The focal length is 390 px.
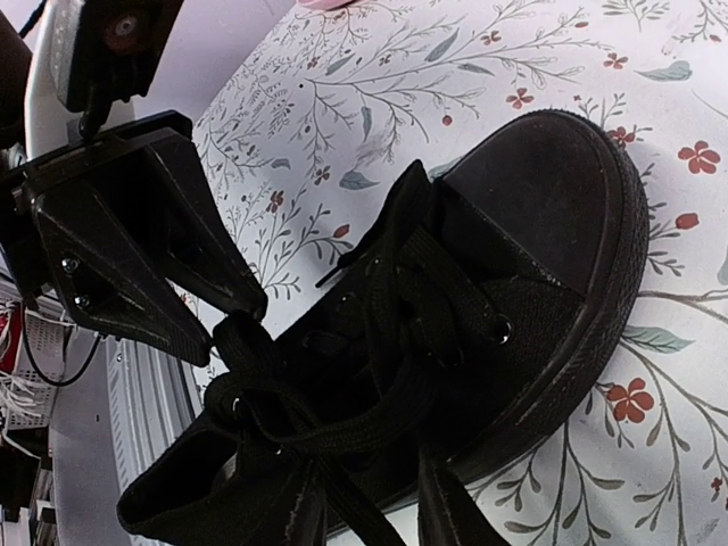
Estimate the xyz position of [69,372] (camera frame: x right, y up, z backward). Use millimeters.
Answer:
(-535, -184, -544)

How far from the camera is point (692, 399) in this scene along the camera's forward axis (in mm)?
87

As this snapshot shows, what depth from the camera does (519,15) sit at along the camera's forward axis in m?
0.192

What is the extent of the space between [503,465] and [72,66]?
0.184 m

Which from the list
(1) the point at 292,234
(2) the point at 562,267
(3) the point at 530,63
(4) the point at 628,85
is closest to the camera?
(2) the point at 562,267

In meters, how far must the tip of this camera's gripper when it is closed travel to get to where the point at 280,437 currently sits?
0.026

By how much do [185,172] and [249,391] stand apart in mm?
86

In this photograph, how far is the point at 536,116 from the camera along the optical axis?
4.22 inches

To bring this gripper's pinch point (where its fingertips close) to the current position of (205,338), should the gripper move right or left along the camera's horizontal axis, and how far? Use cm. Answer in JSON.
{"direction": "left", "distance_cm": 5.2}

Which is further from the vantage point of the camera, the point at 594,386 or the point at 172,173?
the point at 172,173

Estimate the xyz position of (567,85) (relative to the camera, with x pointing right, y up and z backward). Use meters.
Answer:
(0.097, 0.089, -0.156)

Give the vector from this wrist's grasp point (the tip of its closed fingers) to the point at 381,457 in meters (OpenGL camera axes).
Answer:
(0.004, -0.006, -0.019)

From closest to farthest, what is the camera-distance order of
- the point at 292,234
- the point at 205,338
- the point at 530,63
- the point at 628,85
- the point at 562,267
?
the point at 562,267
the point at 205,338
the point at 628,85
the point at 530,63
the point at 292,234

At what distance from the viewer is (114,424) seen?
12.95 inches

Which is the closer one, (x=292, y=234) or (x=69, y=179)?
(x=69, y=179)

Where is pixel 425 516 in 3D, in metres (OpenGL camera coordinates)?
(0.014, -0.057, -0.077)

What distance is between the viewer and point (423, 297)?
11.1 centimetres

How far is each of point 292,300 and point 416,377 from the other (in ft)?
0.446

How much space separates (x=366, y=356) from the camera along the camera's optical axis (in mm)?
112

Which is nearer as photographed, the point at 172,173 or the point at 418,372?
the point at 418,372

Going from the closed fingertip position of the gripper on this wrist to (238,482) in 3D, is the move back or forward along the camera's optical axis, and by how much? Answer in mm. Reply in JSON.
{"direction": "forward", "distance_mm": 29}

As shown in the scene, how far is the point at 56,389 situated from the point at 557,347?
2.835 feet

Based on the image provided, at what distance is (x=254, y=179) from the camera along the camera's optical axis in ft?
1.015

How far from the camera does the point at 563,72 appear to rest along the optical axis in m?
0.160

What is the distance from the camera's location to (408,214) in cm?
12.0

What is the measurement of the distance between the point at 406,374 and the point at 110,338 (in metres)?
0.472

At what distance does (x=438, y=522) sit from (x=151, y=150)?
0.152m
